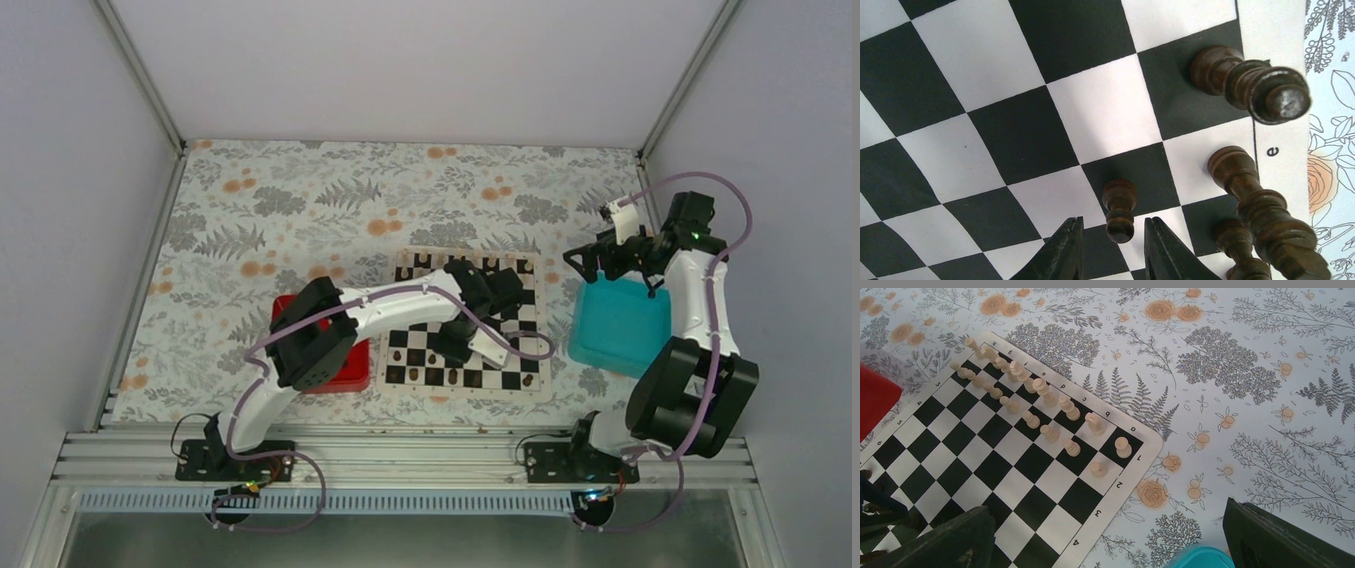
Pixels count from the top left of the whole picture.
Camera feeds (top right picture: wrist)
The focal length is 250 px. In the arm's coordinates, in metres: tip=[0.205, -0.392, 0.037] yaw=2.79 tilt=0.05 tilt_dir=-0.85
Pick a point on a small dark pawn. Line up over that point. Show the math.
Small dark pawn: pixel (1119, 201)
Going straight down, the gripper lands at: (1113, 224)
Offset right in the picture: about 0.002 m
Offset up in the picture: about 0.002 m
Picture right, in the arm's axes = (cos(yaw), sin(yaw)) = (cos(2.79), sin(2.79)) = (-0.939, 0.344)
Picture up, in the arm's axes = (-sin(yaw), cos(yaw)) = (-0.344, -0.939)
Move = offset right * picture right + offset up * picture up = 0.002 * (-0.939, 0.344) + 0.002 * (-0.344, -0.939) = (-0.003, -0.001) m
New position = tip + move = (0.205, -0.392) + (-0.003, -0.001) = (0.202, -0.393) m
Length of the move = sqrt((-0.003)^2 + (-0.001)^2) = 0.003 m
Lined up before moving (within 0.02 m)? 0.003 < 0.02, so yes
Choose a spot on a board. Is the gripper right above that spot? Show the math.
Board: pixel (1006, 134)
Going straight down, the gripper lands at: (1113, 224)
Offset right in the picture: about -0.047 m
Offset up in the picture: about 0.029 m
Picture right, in the arm's axes = (cos(yaw), sin(yaw)) = (cos(2.79), sin(2.79)) = (-0.939, 0.344)
Picture up, in the arm's axes = (-sin(yaw), cos(yaw)) = (-0.344, -0.939)
Move = offset right * picture right + offset up * picture up = -0.047 * (-0.939, 0.344) + 0.029 * (-0.344, -0.939) = (0.034, -0.043) m
New position = tip + move = (0.205, -0.392) + (0.034, -0.043) = (0.239, -0.435) m
Length of the move = sqrt(0.034^2 + (-0.043)^2) = 0.055 m
Lined up (within 0.02 m)? 0.055 >= 0.02, so no
